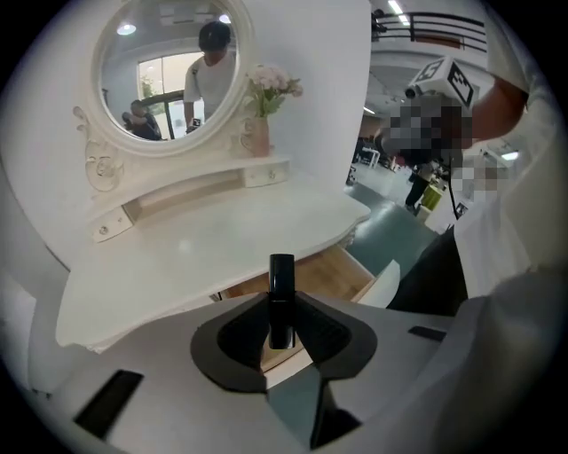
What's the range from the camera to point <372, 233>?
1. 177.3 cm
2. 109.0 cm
1
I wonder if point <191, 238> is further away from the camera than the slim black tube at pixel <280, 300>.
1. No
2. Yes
2
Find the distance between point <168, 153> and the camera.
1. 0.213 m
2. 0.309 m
2
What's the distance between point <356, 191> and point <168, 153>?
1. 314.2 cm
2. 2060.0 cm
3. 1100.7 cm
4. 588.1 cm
1
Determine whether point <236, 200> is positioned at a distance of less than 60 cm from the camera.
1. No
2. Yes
2
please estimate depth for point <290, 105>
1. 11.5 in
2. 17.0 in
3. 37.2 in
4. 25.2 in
2
